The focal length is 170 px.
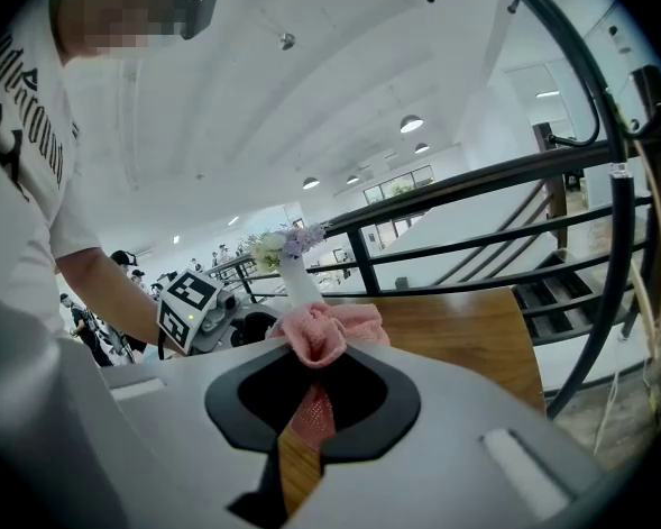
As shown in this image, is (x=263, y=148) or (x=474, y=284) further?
(x=263, y=148)

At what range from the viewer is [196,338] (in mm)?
160

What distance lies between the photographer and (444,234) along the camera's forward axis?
175.9 centimetres

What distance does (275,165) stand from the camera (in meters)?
4.482

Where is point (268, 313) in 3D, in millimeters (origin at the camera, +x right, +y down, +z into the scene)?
(-97, 79, 254)

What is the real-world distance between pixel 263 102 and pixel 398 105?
342.1 centimetres

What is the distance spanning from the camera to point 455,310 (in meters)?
0.360

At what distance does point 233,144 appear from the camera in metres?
2.867

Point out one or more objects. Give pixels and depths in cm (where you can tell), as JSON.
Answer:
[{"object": "vase", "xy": [299, 273], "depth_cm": 40.3}, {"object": "cloth", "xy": [320, 334]}]

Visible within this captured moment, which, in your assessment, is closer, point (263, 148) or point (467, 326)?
point (467, 326)

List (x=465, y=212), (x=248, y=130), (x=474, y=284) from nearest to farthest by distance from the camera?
(x=474, y=284) < (x=465, y=212) < (x=248, y=130)

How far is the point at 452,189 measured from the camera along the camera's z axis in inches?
17.70

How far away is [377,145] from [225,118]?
4.857m

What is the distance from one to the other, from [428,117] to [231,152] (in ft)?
18.156

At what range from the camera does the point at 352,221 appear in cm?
69.3

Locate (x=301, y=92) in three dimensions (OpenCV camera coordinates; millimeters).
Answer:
(-508, -3184, 2227)

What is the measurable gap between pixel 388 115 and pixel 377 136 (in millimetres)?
979

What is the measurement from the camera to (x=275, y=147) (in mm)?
3660
